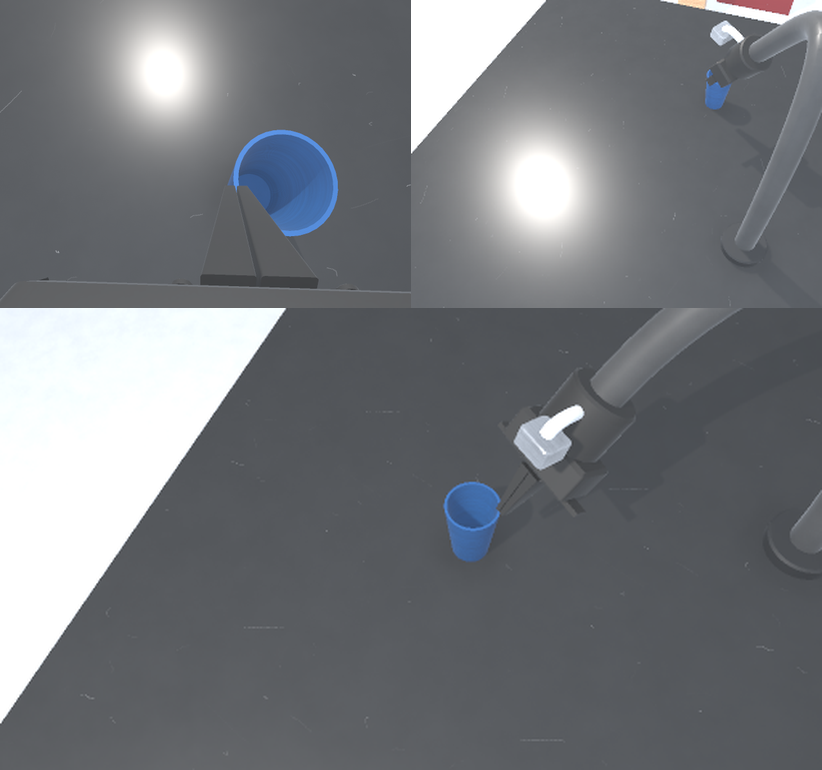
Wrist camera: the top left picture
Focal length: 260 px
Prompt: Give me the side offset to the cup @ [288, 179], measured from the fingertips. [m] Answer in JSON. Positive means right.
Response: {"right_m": 0.050}

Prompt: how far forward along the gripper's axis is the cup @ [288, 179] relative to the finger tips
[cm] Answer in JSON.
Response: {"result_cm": 7.9}

